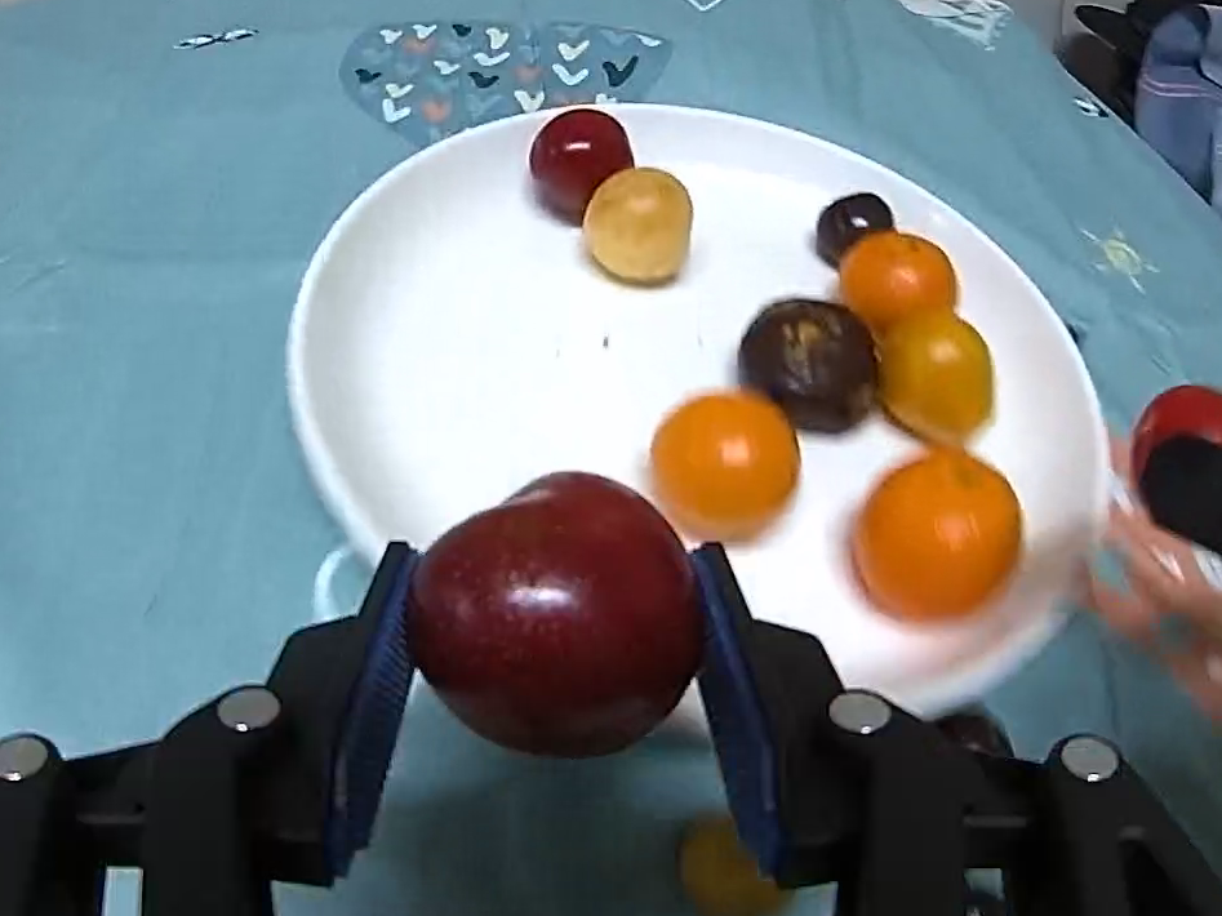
What's the distance to the white oval plate from the camera position?
Options: 74.9 centimeters | 40.7 centimeters | 22.1 centimeters
22.1 centimeters

What is the depth value of the dark red plum?
Options: 9.2 centimeters | 16.0 centimeters
9.2 centimeters

Grasp planning: width of the dark red plum?
Options: 6.5 centimeters | 3.8 centimeters | 2.2 centimeters
3.8 centimeters

